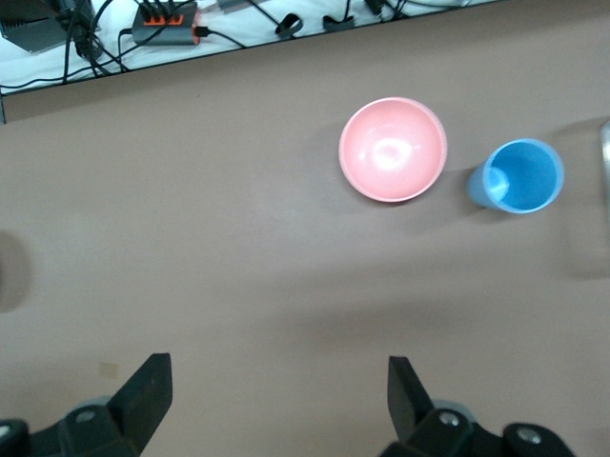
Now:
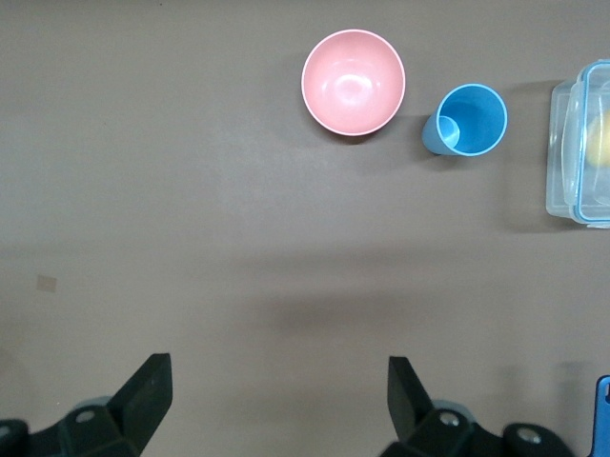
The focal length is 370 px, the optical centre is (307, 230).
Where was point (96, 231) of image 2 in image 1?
[152, 315]
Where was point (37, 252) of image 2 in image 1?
[98, 340]
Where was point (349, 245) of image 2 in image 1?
[404, 309]
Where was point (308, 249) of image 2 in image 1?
[362, 317]
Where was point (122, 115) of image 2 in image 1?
[169, 201]
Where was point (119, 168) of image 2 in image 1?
[170, 252]
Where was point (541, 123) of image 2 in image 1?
[595, 163]
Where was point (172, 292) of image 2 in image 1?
[229, 371]
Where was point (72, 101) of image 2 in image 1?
[124, 193]
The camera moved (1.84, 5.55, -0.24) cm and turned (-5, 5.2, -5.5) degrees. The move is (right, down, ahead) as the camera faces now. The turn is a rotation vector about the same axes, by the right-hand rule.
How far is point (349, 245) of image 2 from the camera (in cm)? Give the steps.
Same point in image 1: (404, 309)
Lens distortion: small
With the camera's turn undone = (404, 309) rotated by (5, -5.2, 5.5) degrees = (362, 282)
Disparity in y = 282 − 245 = 37 px
Pixels from centre = 282 − 230 = 52 px
Depth = (focal length × move down − pixels from centre × move ahead) ÷ disparity = (370 × 5.55 − 52 × (-0.24)) ÷ 37 = (2053.5 − (-12.48)) ÷ 37 = 2065.98 ÷ 37 = 55.8 cm
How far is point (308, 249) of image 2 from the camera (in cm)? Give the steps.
Same point in image 1: (362, 317)
Lens distortion: small
With the camera's turn undone = (362, 317) rotated by (5, -5.2, 5.5) degrees = (321, 286)
Disparity in y = 286 − 249 = 37 px
Pixels from centre = 286 − 230 = 56 px
Depth = (focal length × move down − pixels from centre × move ahead) ÷ disparity = (370 × 5.55 − 56 × (-0.24)) ÷ 37 = (2053.5 − (-13.44)) ÷ 37 = 2066.94 ÷ 37 = 55.9 cm
